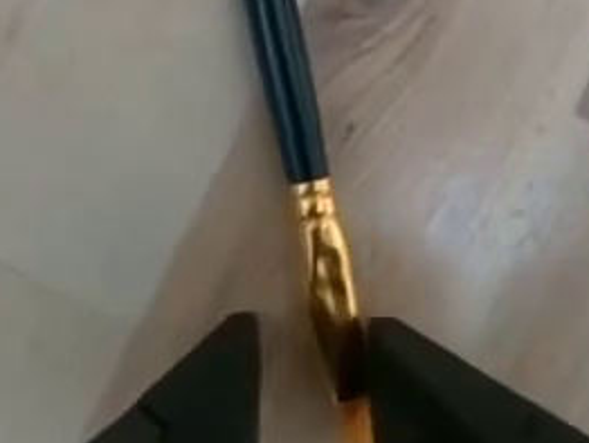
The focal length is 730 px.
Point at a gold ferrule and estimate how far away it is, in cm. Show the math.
Position in the image: (338, 320)
Opposite edges: (309, 182), (352, 398)
Apparent span = √((352 - 309)² + (398 - 182)²) = 220 px
Actual span ≈ 3.0 cm
Depth = focal length × actual span / apparent span = 730 × 3.0 / 220 = 10.0 cm
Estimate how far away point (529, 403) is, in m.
0.076
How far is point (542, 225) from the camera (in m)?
0.099
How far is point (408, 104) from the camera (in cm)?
9.7
